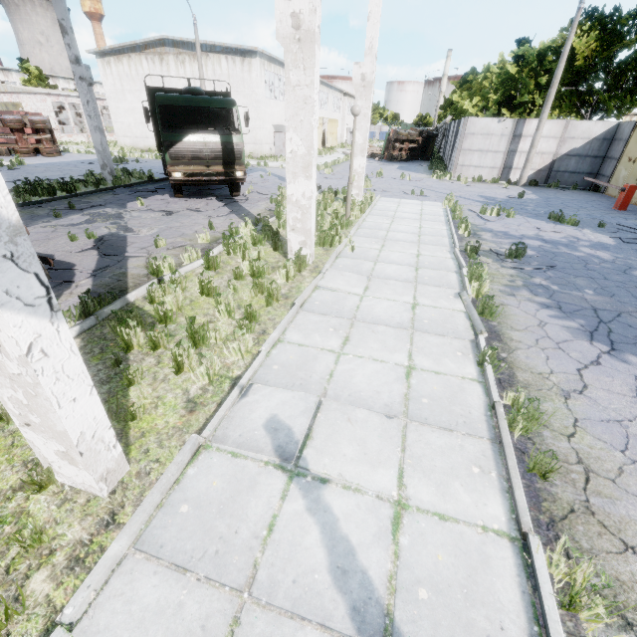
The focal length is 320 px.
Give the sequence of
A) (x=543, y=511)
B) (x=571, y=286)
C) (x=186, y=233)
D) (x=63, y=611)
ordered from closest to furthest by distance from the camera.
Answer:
1. (x=63, y=611)
2. (x=543, y=511)
3. (x=571, y=286)
4. (x=186, y=233)

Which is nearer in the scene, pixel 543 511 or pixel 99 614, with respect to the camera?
pixel 99 614

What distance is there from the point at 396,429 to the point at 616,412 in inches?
110

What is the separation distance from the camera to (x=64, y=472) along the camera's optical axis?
110 inches

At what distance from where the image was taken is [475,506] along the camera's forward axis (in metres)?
2.86

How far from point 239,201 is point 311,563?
1342 centimetres

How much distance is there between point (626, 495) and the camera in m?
3.00

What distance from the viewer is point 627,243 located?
1024 cm

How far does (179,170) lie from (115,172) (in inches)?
352

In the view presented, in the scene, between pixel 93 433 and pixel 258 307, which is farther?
pixel 258 307

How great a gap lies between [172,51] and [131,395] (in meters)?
35.5

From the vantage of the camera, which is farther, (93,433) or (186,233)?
(186,233)

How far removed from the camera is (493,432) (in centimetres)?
358

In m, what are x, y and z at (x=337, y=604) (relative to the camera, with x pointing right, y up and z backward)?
(0.14, -2.01, -2.24)

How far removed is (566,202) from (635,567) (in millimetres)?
18778

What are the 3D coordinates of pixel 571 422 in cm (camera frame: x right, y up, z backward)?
(297, -122, -374)

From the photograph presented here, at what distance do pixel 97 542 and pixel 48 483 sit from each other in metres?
0.81

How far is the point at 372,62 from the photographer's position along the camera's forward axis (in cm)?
1108

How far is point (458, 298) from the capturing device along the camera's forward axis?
21.1 ft

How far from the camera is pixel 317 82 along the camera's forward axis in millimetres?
6047

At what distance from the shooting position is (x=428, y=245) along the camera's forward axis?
9352 mm

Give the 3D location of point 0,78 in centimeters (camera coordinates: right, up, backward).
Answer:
(-5657, 4276, -5666)

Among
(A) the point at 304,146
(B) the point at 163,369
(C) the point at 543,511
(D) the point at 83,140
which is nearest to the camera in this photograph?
(C) the point at 543,511
